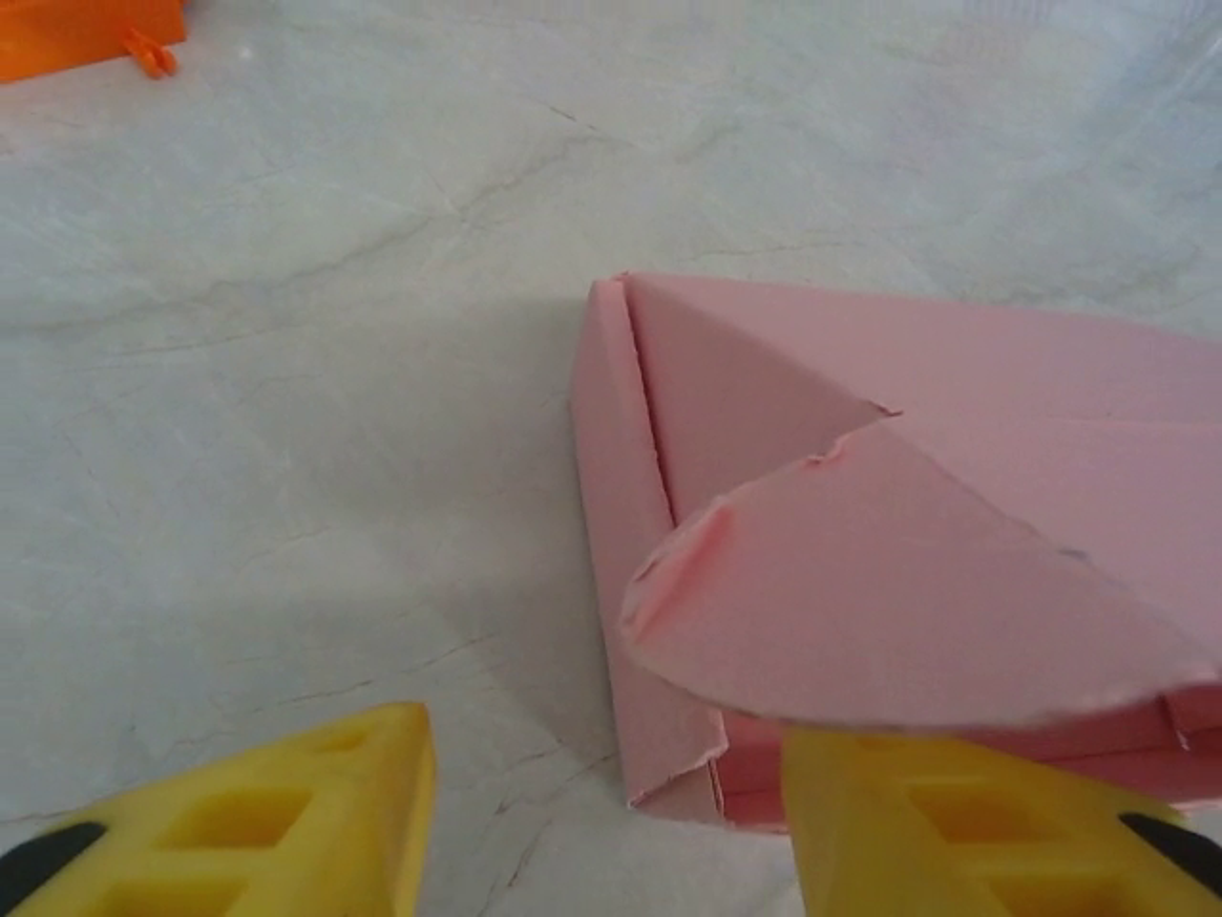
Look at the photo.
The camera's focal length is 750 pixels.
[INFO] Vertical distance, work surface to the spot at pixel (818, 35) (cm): 0.0
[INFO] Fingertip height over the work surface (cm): 5.9
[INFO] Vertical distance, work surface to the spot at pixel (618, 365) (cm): 4.1
